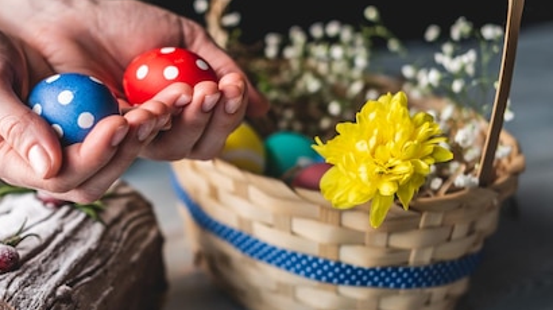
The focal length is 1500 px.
the red easter egg at column 163, row 72 depth from viewpoint	922 mm
depth margin the yellow easter egg at column 244, row 150 over the chocolate yule log cake at column 22, row 309	149 mm
the blue polka dot ribbon at column 325, row 264 camera distance	934 mm
pixel column 350, row 282 range from camera	937 mm
pixel column 89, row 93 depth	868 mm
viewer distance to pixel column 328, row 258	931 mm
